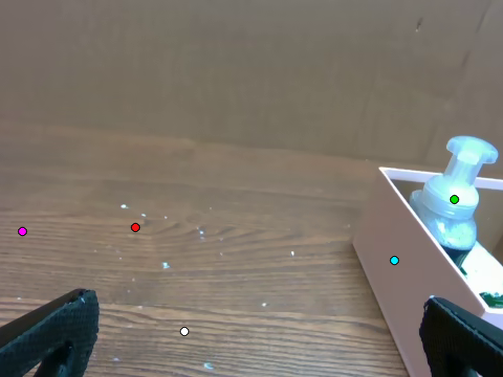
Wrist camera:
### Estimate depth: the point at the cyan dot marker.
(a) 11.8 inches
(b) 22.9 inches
(a) 11.8 inches

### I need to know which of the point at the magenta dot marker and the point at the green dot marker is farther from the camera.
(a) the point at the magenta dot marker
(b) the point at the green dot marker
(a) the point at the magenta dot marker

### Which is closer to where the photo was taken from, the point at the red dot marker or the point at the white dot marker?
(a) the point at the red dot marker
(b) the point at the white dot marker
(b) the point at the white dot marker

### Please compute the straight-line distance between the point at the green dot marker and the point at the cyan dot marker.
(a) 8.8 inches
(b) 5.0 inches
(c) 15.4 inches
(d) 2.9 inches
(d) 2.9 inches

